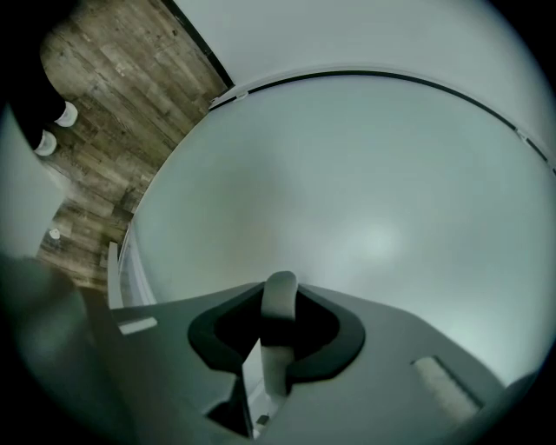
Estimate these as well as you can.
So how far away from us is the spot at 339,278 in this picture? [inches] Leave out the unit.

5.4

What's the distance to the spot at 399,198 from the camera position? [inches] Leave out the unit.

5.5

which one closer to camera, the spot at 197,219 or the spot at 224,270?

spot at 224,270

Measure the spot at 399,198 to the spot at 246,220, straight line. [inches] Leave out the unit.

9.1

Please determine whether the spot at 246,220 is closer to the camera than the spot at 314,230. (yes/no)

No

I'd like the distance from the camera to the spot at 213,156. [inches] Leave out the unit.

13.2

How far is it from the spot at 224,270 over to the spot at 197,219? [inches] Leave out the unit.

5.5

